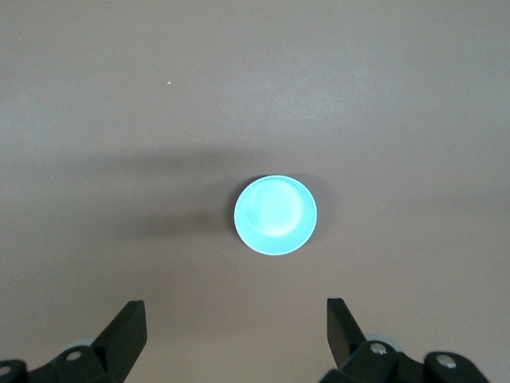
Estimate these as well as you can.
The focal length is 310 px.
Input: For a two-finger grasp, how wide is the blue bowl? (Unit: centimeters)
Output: about 12.4 cm
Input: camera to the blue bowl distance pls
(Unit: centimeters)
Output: about 48.8 cm
